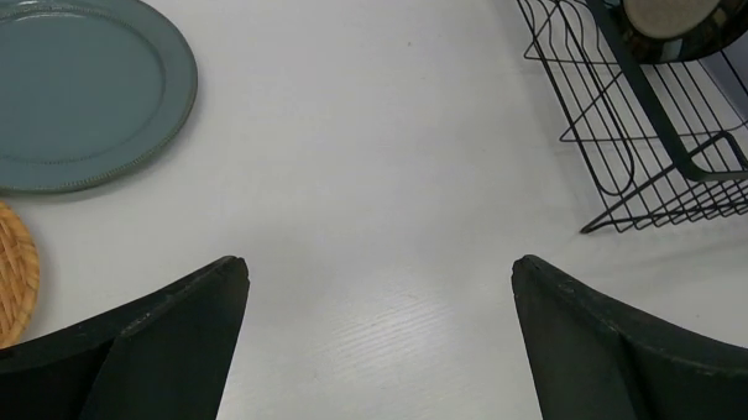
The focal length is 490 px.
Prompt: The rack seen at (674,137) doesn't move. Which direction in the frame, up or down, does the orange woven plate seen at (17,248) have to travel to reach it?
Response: up

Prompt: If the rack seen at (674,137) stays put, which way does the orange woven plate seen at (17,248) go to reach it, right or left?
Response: right

